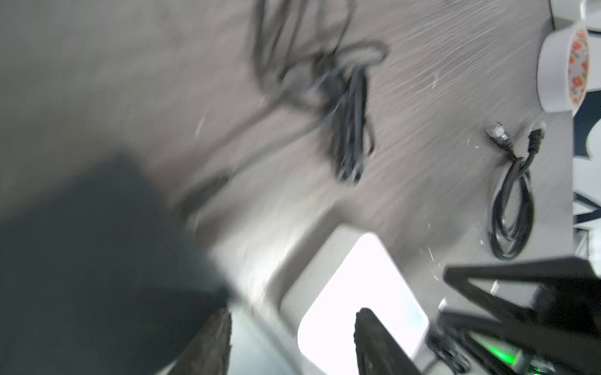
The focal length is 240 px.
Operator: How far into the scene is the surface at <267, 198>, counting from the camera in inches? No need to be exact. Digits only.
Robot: 5
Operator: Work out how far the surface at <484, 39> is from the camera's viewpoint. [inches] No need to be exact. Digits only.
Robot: 9
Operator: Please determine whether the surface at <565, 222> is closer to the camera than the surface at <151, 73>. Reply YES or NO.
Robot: NO.
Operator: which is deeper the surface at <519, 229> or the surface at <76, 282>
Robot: surface at <519, 229>
